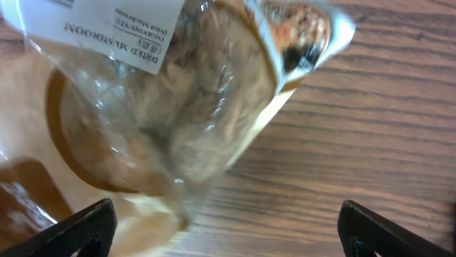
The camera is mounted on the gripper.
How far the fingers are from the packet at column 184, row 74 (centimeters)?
about 7 cm
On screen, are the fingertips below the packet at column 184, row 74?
yes
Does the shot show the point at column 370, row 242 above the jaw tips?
no
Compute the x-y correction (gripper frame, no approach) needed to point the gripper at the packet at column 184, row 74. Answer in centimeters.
left by 2 cm and up by 5 cm
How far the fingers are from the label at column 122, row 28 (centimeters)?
about 10 cm
